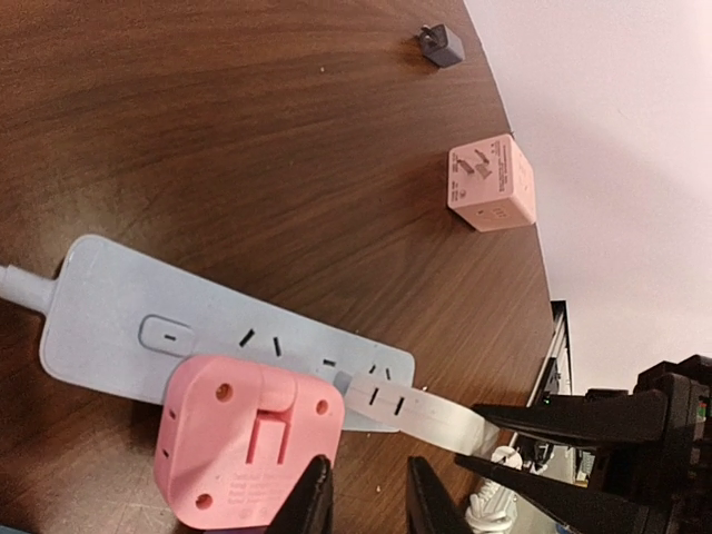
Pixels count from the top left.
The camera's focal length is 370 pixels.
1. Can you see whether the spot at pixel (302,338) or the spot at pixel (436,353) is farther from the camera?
spot at pixel (436,353)
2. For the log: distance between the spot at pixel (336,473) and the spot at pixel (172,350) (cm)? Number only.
12.7
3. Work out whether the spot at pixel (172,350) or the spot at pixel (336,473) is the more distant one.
spot at pixel (336,473)
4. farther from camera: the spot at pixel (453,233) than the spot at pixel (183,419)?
yep
